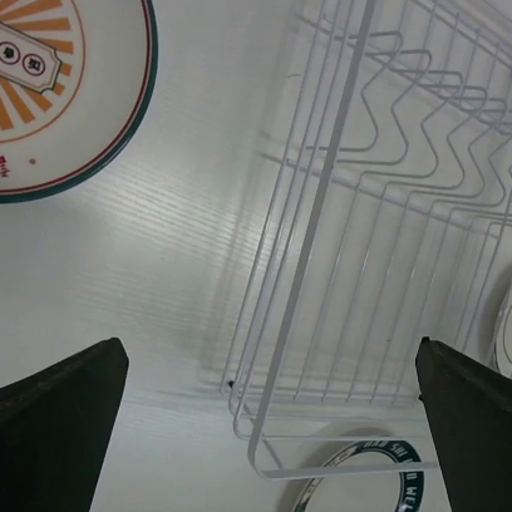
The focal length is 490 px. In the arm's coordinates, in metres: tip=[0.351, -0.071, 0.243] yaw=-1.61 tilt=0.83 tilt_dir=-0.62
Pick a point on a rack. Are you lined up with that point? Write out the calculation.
Rack: at (446, 104)
Where the gripper would land, going straight down: (108, 256)
Gap right in the picture ≈ 0.319 m
Gap up in the picture ≈ 0.125 m
Picture right, in the arm's axes = (cos(yaw), sin(yaw)) = (cos(-1.61), sin(-1.61)) = (-0.039, -0.999)
Picture up, in the arm's axes = (-sin(yaw), cos(yaw)) = (0.999, -0.039)
Move = gap right · picture right + gap up · picture up = 0.319 · (-0.039, -0.999) + 0.125 · (0.999, -0.039) = (0.112, -0.324) m
New position = tip + move = (0.351, -0.071) + (0.112, -0.324) = (0.463, -0.395) m
Distance to move = √(0.112² + (-0.324)²) = 0.343 m
Lined up (within 0.02 m)? 0.343 ≥ 0.02, so no
